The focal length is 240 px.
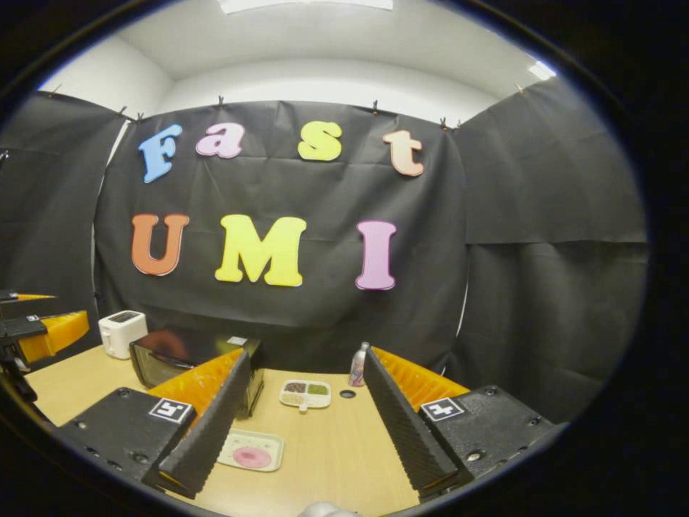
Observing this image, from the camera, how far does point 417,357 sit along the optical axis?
942 millimetres

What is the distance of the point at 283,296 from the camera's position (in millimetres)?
896

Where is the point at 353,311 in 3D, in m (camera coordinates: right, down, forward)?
(0.041, 0.247, 0.925)

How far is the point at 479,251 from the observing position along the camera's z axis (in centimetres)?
91.1

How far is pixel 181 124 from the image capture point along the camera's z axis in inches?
31.53

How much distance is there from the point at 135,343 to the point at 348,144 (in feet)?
4.054

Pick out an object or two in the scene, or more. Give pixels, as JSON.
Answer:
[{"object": "tray", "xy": [251, 450]}]

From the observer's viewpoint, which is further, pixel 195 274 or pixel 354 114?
pixel 354 114

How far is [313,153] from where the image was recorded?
3.181 feet

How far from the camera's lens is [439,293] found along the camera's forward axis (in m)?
0.972

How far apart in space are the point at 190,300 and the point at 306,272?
1.753 feet

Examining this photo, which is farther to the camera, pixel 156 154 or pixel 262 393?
pixel 156 154

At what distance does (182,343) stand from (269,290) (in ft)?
1.451

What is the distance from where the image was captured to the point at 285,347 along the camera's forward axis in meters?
0.884

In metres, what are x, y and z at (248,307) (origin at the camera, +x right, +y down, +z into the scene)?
(-0.388, 0.231, 0.871)

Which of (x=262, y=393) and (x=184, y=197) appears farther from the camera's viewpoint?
(x=184, y=197)

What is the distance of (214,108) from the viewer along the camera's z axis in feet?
2.772

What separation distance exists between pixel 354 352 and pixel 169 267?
932 mm
